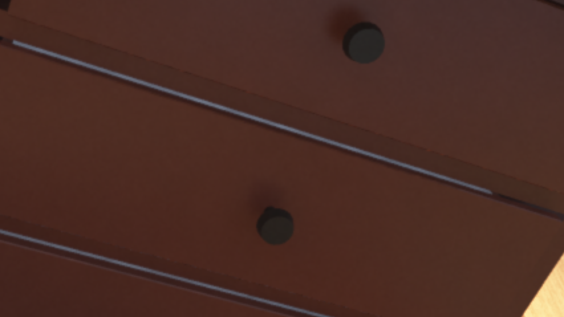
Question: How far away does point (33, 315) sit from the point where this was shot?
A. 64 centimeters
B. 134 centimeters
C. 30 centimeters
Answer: A.

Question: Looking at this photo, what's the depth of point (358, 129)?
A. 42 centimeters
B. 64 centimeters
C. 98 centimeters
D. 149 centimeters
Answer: B.

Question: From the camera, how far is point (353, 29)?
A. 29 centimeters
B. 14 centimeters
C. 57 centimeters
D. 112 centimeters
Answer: C.

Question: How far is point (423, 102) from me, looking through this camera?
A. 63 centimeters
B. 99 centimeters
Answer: A.

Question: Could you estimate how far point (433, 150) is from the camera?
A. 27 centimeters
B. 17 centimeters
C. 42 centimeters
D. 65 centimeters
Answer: D.

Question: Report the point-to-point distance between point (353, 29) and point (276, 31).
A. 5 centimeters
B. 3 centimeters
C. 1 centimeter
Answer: A.

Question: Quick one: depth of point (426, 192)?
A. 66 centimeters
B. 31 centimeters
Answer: A.

